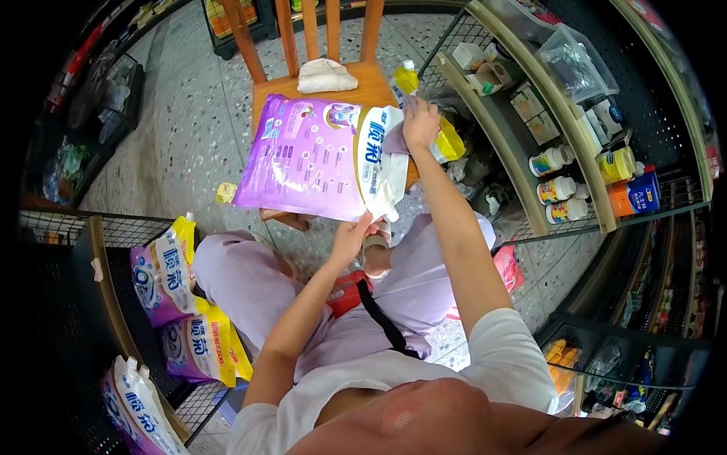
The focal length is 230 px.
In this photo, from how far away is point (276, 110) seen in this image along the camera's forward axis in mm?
419

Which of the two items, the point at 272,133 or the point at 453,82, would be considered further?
the point at 453,82

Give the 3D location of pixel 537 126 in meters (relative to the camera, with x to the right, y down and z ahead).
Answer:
(0.477, -0.304, 0.507)

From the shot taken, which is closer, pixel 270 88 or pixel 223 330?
pixel 270 88

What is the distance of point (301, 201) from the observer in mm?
433

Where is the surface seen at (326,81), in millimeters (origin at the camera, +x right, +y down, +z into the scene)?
(-111, -346, 452)

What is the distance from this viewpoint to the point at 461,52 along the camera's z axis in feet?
1.59

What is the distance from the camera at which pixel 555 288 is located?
1.02 m

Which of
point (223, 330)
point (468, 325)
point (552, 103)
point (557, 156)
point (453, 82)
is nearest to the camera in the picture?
point (468, 325)

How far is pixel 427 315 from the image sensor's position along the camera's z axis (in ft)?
1.66

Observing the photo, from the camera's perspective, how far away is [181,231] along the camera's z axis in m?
0.58

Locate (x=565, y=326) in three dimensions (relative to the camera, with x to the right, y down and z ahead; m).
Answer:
(1.113, 0.554, 0.920)

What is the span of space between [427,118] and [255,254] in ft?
1.49

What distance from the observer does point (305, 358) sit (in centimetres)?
44.8

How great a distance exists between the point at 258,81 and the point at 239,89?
2.069ft

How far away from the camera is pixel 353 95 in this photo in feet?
1.58

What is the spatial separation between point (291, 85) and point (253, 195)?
11.62 inches

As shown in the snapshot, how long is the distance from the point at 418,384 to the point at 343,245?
0.38m

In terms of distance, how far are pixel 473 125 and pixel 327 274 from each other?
681 mm

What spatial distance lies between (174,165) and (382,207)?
106.9cm

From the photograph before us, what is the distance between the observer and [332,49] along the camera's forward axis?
43.0cm

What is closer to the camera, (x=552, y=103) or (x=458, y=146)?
(x=552, y=103)

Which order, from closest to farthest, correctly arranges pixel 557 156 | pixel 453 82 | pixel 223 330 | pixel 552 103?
pixel 552 103, pixel 557 156, pixel 453 82, pixel 223 330
